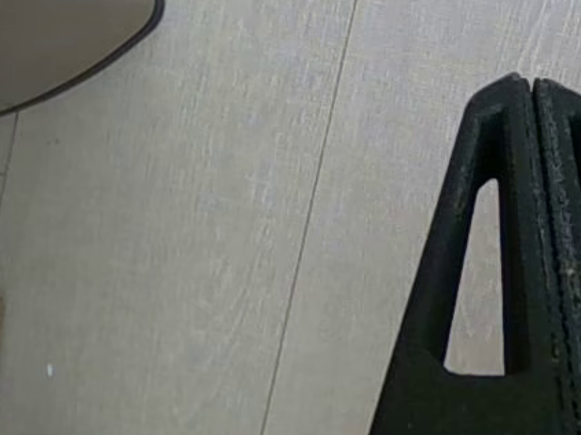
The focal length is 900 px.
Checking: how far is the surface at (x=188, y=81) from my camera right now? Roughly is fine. Approximately 679 millimetres
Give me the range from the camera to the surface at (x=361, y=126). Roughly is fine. Approximately 659 millimetres
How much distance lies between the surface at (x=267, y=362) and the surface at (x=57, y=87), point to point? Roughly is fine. Approximately 257 millimetres
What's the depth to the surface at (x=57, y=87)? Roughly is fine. Approximately 687 millimetres
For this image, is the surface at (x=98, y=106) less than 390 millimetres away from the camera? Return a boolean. False
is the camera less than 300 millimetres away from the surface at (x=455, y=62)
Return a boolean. False
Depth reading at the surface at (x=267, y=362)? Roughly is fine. Approximately 693 millimetres
